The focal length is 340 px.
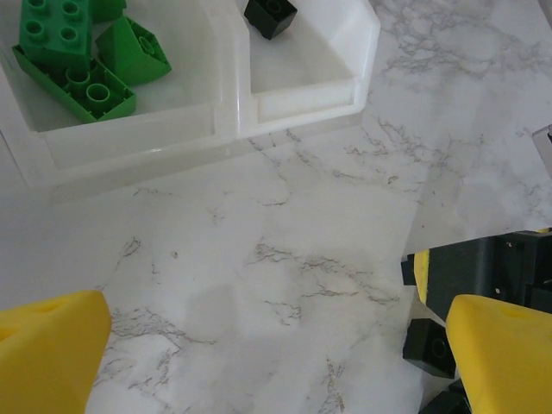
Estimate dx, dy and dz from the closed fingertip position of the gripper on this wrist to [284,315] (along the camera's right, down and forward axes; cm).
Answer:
(0.5, 4.6, 13.7)

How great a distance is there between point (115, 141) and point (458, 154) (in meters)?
0.329

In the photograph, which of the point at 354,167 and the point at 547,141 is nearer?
the point at 547,141

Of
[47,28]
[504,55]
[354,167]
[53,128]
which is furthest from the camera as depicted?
[504,55]

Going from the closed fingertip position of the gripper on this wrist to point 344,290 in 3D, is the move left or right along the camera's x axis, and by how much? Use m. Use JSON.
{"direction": "right", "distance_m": 0.052}

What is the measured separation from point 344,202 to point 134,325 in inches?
7.02

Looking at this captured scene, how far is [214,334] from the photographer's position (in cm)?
21.2

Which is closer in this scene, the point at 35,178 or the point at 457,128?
the point at 35,178

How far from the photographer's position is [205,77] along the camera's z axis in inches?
8.43

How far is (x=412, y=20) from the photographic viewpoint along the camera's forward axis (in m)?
0.401

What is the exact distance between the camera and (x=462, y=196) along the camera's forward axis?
0.336 m

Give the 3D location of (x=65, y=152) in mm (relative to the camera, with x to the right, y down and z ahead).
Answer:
(-108, -27, 172)

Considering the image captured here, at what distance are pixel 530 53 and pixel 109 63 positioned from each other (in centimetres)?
56.3

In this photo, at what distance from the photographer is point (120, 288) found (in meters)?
0.200

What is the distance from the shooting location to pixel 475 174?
13.96 inches

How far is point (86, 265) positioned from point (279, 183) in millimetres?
142

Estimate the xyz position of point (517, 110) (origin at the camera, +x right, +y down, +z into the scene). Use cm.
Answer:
(30.8, -12.0, 42.4)

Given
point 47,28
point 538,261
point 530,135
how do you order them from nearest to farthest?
point 538,261
point 47,28
point 530,135

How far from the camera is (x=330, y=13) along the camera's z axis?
0.877ft

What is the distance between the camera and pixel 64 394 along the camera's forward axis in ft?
0.253

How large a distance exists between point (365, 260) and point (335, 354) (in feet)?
0.247

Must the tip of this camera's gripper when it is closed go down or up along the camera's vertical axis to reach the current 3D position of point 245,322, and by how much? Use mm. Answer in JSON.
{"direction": "down", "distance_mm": 47}

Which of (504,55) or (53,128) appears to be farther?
(504,55)

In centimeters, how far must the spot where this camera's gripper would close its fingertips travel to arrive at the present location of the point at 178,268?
13.6

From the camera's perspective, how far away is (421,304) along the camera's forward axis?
276 mm

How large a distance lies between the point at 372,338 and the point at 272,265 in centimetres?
9.4

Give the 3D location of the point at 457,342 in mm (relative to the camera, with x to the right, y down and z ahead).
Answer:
(49, 37, 90)
